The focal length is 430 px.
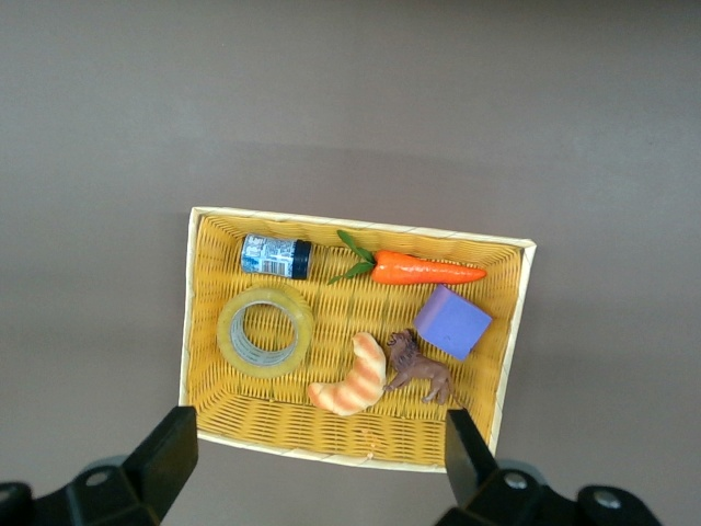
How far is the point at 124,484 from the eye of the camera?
10.5 centimetres

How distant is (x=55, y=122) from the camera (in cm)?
48.1

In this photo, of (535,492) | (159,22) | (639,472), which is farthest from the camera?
(639,472)

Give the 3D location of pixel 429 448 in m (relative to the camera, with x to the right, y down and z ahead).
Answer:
(0.083, 0.198, 0.455)

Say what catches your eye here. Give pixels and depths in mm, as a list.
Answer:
- tape (232,330): 468 mm
- basket (362,227): 400 mm

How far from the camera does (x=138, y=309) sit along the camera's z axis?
0.511 meters

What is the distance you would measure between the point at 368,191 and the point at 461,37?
19.4cm

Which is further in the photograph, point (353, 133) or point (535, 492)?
point (353, 133)

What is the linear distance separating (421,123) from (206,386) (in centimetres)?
37.8

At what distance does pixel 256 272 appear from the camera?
18.15 inches

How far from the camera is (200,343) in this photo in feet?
1.499

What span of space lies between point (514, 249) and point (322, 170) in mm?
223

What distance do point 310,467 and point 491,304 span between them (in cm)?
30.2

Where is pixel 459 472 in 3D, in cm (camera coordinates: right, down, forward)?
(3.2, 6.3, 12.7)

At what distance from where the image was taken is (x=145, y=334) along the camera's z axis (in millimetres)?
516

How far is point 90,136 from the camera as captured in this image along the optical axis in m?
0.482

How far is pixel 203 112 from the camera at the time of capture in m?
0.474

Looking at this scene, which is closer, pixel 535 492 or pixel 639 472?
pixel 535 492
